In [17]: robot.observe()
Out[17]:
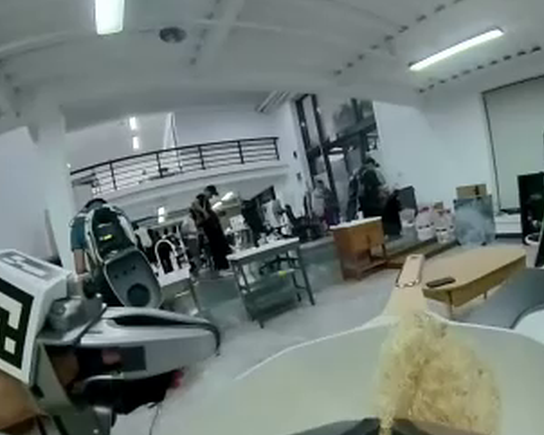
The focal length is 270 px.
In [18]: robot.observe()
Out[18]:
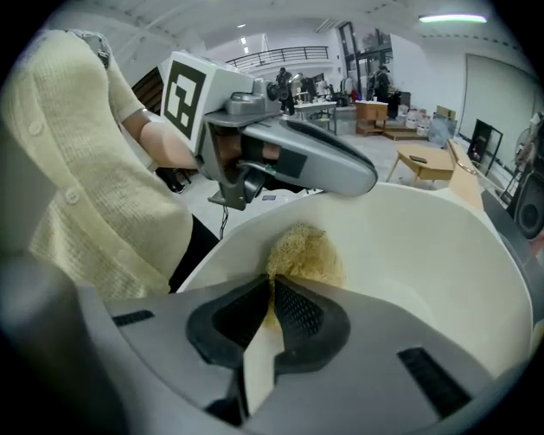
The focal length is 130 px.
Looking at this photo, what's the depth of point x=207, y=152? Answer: 0.09 m.
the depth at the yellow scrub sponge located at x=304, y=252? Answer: 0.13 m.
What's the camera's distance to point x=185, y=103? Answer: 0.07 m.
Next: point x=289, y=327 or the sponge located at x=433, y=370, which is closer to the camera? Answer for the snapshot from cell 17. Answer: The sponge located at x=433, y=370.
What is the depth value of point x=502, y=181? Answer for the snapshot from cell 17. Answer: 3.49 m.
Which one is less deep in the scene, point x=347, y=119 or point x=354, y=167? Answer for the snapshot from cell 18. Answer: Point x=354, y=167.
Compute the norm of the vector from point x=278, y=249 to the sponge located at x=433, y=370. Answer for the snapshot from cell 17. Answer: 2.94 m.
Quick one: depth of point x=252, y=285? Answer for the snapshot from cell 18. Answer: 0.09 m.
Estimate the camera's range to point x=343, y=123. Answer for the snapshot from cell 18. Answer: 2.47 m.
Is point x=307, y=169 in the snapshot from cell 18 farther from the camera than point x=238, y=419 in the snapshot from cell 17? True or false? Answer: False.
